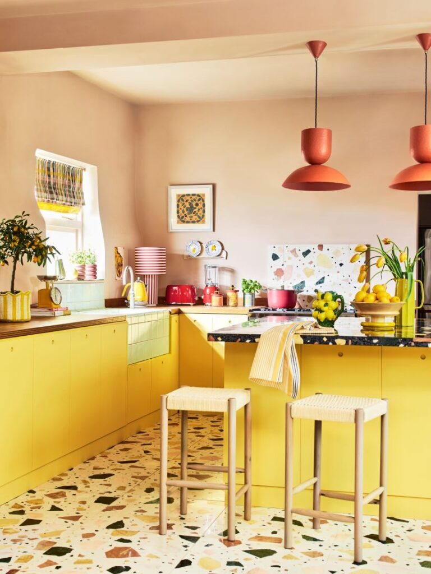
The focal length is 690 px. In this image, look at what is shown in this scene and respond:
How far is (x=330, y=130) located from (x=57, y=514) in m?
2.62

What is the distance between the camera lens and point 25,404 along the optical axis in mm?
3832

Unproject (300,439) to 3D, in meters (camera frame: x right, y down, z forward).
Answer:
(0.44, 0.79, 3.58)

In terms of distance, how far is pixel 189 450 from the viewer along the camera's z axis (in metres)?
4.77

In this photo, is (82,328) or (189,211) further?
(189,211)

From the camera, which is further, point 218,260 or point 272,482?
point 218,260

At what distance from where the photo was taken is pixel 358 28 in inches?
147

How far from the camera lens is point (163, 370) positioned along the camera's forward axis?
5945mm

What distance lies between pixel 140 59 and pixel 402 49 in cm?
204

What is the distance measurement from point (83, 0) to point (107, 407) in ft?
8.66

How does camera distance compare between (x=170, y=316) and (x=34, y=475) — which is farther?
(x=170, y=316)

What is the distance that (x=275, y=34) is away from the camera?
3.83 m

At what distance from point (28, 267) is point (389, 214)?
3348 millimetres

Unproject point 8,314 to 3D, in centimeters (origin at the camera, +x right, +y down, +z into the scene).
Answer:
(-130, 17, 434)

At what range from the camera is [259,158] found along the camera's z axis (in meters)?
6.73

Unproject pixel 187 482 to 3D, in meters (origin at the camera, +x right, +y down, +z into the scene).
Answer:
(-0.13, 0.93, 3.28)

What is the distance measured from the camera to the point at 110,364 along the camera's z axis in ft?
16.0

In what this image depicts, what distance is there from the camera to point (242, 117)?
267 inches

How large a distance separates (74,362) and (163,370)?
1656mm

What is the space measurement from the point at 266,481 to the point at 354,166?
374cm

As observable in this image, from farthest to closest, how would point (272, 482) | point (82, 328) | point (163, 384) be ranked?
point (163, 384)
point (82, 328)
point (272, 482)

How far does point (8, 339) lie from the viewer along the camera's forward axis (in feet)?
12.0

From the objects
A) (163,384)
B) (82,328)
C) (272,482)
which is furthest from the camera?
(163,384)
